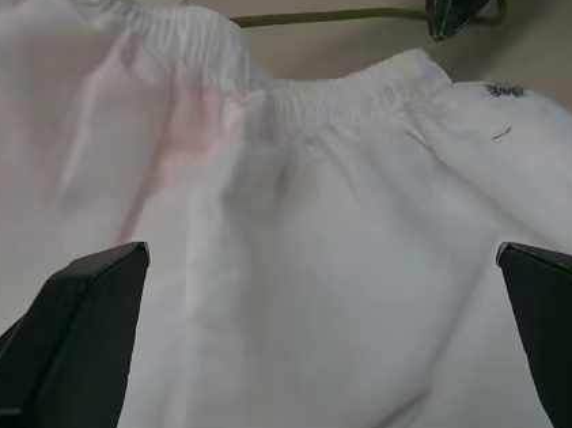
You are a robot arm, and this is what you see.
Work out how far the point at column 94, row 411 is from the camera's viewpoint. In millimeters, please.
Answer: roughly 75 millimetres
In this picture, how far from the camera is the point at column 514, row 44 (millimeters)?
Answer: roughly 308 millimetres
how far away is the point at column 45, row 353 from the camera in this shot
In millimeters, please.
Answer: roughly 64 millimetres
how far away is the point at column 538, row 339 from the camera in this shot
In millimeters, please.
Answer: roughly 93 millimetres
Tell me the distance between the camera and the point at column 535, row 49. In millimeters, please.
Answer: roughly 300 millimetres
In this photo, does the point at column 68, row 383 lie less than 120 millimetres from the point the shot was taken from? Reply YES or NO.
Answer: YES
